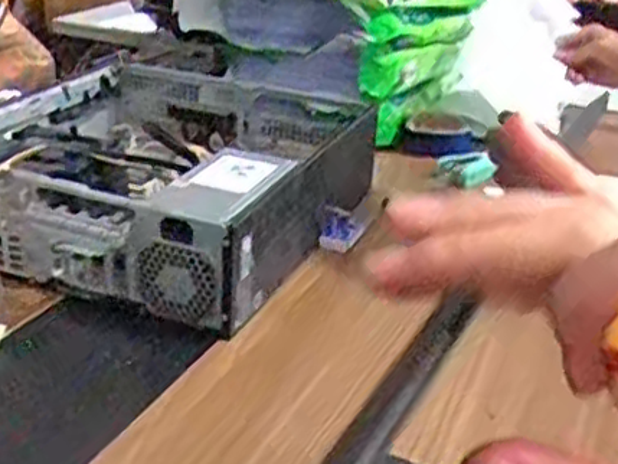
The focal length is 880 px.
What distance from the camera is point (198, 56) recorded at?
138.2 centimetres

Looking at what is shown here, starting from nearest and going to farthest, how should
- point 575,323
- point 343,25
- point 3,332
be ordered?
point 575,323, point 3,332, point 343,25

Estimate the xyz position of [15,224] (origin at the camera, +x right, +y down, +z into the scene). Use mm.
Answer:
(-250, -7, 737)

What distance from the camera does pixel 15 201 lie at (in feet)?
2.375

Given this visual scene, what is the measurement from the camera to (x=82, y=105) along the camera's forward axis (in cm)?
102.9

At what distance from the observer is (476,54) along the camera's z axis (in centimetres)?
147.7

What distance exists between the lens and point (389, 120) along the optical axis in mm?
1179

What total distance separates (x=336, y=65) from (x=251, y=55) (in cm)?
12.6

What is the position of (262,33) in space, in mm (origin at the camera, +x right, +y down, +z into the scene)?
(-62, -267, 1182)

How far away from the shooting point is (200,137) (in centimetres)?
109.1

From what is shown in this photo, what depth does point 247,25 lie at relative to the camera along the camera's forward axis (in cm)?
119.4

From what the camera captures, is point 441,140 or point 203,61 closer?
point 441,140

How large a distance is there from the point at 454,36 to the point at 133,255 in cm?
76.0

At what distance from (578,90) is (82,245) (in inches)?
36.11

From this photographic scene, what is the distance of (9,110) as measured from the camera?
35.88 inches

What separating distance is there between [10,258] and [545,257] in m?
0.638

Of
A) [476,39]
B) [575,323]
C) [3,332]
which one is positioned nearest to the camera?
[575,323]

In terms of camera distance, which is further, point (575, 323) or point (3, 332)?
point (3, 332)

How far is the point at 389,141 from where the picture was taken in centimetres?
117.7

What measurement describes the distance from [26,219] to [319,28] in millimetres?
542

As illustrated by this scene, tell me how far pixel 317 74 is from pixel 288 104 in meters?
0.057

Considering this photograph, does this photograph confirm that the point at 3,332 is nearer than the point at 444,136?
Yes

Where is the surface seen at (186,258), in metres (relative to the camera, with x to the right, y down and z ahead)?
(-0.097, 0.021, 0.690)
